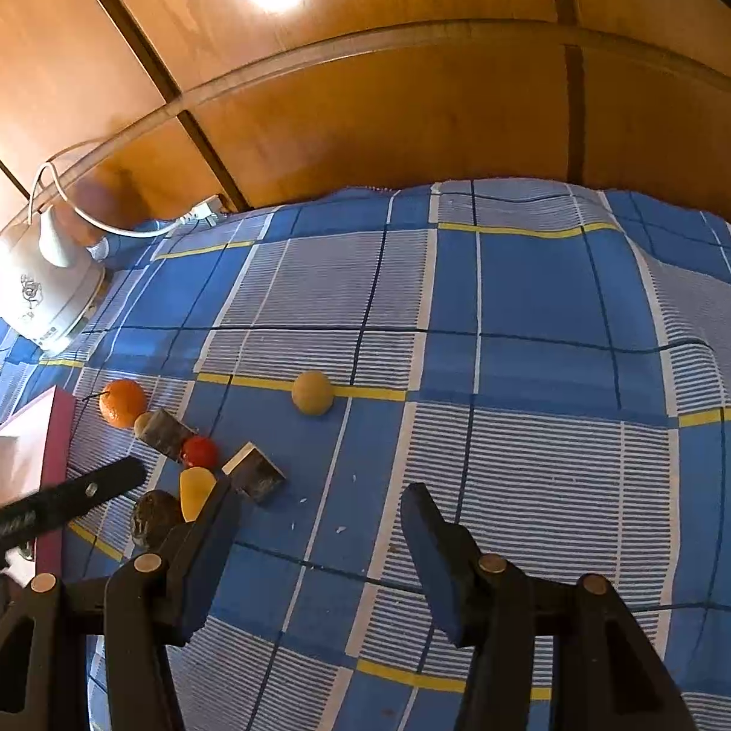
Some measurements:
With only rightward moves allowed in the camera's view, which of the red fruit seen at (200, 453) or the tan ball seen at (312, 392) should be moved to close the gap between them?
The red fruit
If you edit the photo so the red fruit seen at (200, 453) and the tan ball trade places, would the red fruit seen at (200, 453) then be on the left or right of the tan ball?
Right
